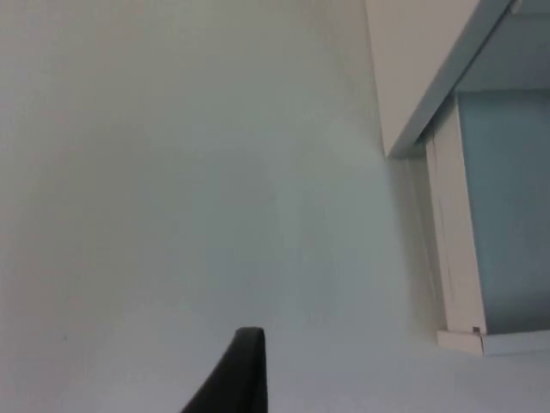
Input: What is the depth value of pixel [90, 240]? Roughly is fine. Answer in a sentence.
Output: Pixel [90, 240] has a depth from the camera of 40 centimeters.
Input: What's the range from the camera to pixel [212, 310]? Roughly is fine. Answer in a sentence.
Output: The camera is separated from pixel [212, 310] by 38 centimeters.
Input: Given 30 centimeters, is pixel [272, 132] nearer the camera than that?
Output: no
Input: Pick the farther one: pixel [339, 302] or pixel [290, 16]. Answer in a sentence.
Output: Measured from the camera, the farther of pixel [339, 302] and pixel [290, 16] is pixel [290, 16].
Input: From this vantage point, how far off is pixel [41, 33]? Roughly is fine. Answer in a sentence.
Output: The scene depth at pixel [41, 33] is 45 centimeters.
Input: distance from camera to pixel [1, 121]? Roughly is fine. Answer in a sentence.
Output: Seen from the camera, pixel [1, 121] lies at a depth of 42 centimeters.
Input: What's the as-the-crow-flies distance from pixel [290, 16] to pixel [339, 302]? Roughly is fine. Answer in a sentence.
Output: The Euclidean distance from pixel [290, 16] to pixel [339, 302] measures 25 centimeters.
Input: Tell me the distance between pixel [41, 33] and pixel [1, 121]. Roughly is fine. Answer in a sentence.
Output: A straight line from pixel [41, 33] to pixel [1, 121] would be 9 centimeters long.
